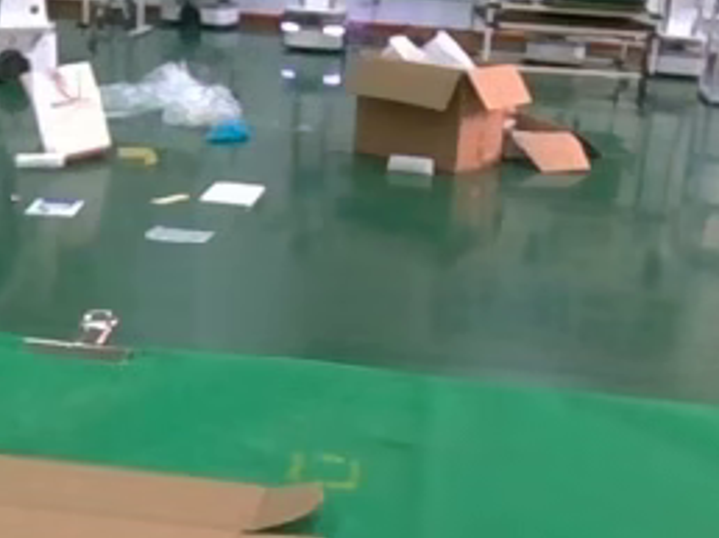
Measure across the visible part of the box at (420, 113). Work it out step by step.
Real span ≈ 56.1 cm
Edges: (358, 108), (505, 122)
Span in the image = √((505 − 358)² + (122 − 108)²) = 148 px
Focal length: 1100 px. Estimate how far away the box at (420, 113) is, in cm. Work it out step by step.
Depth = focal length × real span / span in the image = 1100 × 56.1 / 148 = 417.0 cm
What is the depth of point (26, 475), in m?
0.596
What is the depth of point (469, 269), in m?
3.259
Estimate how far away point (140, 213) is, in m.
3.472
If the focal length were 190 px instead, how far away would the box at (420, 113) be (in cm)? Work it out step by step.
Depth = focal length × real span / span in the image = 190 × 56.1 / 148 = 72.0 cm
